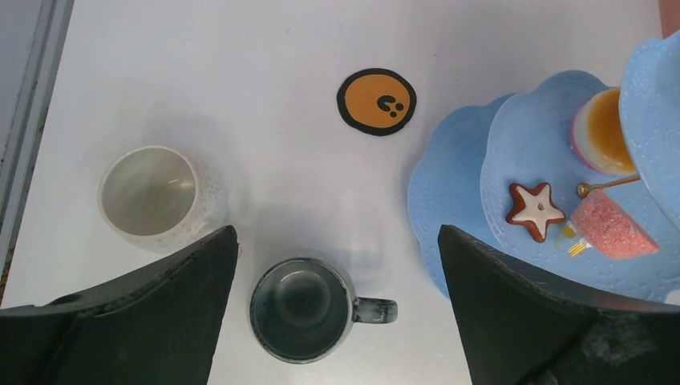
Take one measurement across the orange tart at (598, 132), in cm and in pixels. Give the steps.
True span ≈ 6.1 cm
Opposite edges: (591, 97), (606, 173)
Apparent span = √((606 - 591)² + (173 - 97)²) = 77 px
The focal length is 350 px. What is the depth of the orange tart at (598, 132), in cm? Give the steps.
Distance from the camera = focal length × true span / apparent span = 350 × 6.1 / 77 = 27.7 cm
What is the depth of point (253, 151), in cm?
37.0
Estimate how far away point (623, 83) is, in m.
0.183
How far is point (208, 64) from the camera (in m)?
0.382
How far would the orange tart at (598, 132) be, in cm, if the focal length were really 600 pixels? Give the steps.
Distance from the camera = focal length × true span / apparent span = 600 × 6.1 / 77 = 47.5 cm
